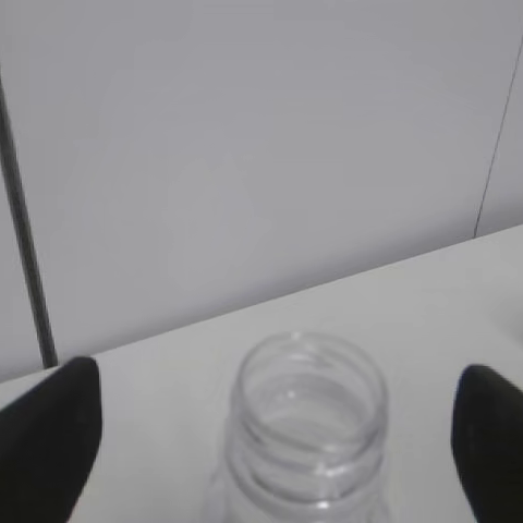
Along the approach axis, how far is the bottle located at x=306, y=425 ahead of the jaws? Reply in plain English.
5.8 inches in the pointing direction.
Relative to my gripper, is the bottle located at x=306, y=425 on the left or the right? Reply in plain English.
Right, as far as I can tell.
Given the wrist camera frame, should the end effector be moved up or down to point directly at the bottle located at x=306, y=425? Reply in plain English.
Down from the camera's view.
